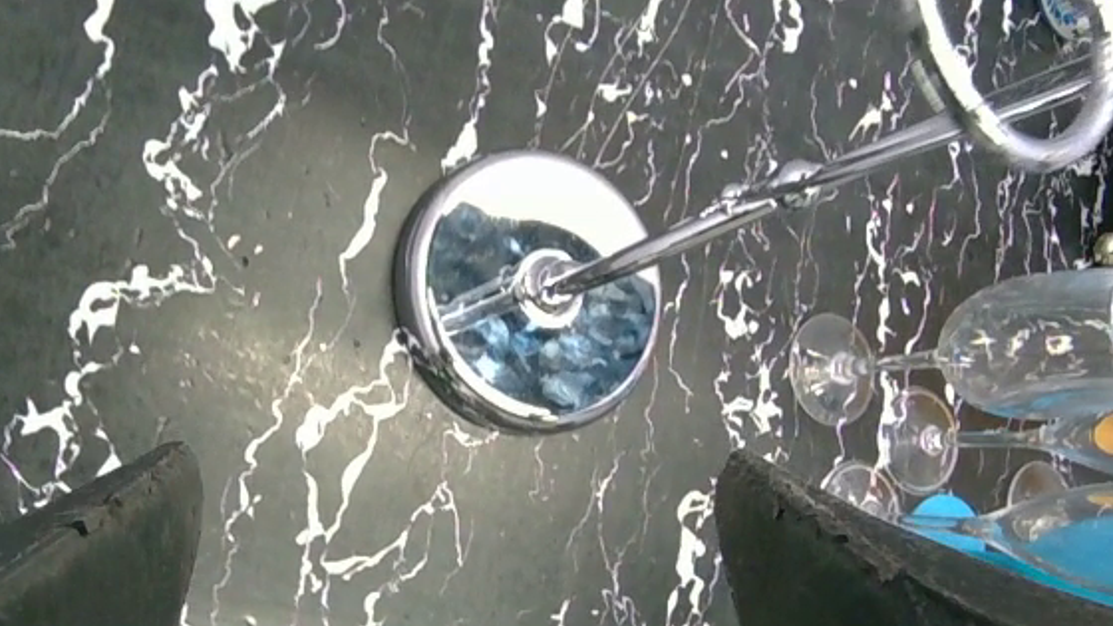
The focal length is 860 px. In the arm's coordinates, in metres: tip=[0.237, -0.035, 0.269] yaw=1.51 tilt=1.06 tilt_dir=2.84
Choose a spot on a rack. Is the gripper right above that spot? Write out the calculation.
Rack: at (481, 305)
Where the gripper would land: (230, 471)
Gap right in the image ≈ 0.110 m
Gap up in the image ≈ 0.080 m
Image right, in the arm's axes = (cos(yaw), sin(yaw)) = (cos(1.51), sin(1.51)) = (0.061, 0.998)
Image up, in the arm's axes = (-sin(yaw), cos(yaw)) = (-0.998, 0.061)
Move = gap right × image right + gap up × image up = 0.110 × (0.061, 0.998) + 0.080 × (-0.998, 0.061) = (-0.073, 0.115) m
Goal = tip + move = (0.237, -0.035) + (-0.073, 0.115) = (0.164, 0.080) m
Length of the move = √((-0.073)² + 0.115²) = 0.136 m
Lined up (within 0.02 m)? 0.136 ≥ 0.02, so no
